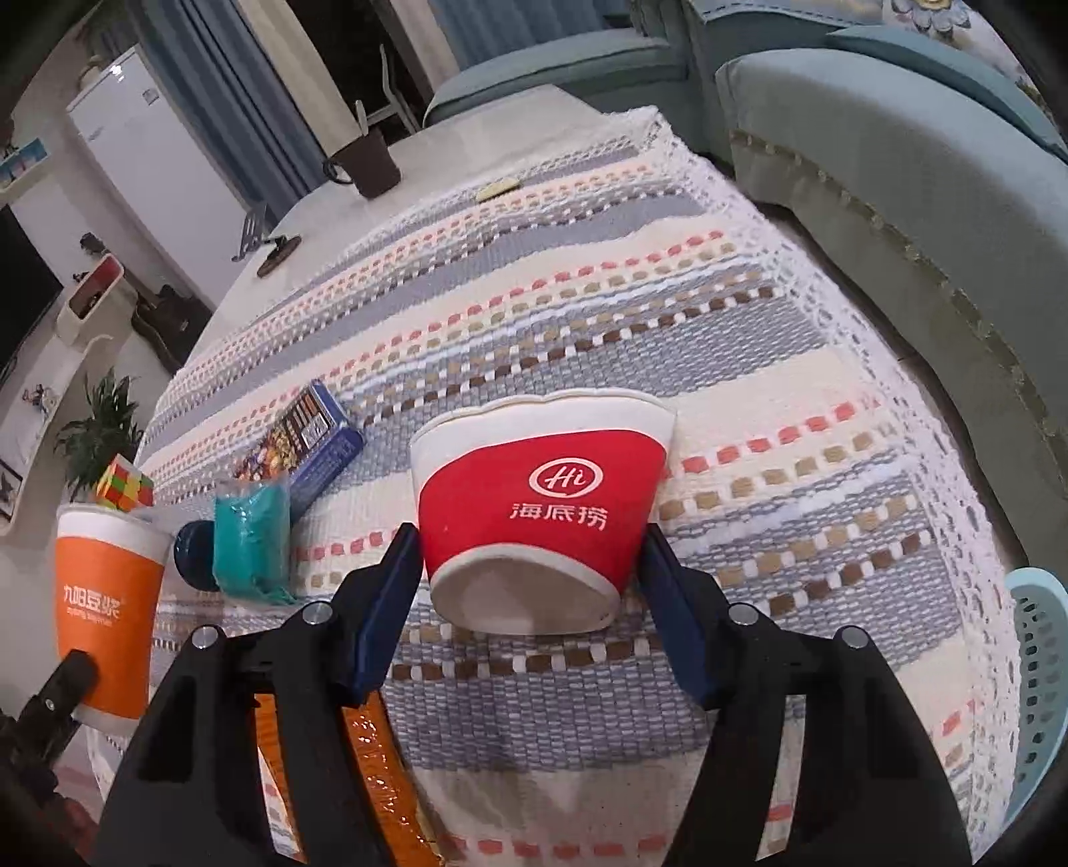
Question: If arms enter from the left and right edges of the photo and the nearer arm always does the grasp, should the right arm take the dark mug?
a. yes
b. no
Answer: b

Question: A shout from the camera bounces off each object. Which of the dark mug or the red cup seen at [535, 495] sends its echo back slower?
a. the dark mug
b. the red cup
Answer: a

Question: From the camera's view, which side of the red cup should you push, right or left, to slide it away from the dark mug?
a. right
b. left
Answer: b

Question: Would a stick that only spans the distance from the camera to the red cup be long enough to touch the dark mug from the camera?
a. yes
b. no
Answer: b

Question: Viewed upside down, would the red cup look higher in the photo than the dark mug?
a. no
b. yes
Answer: b

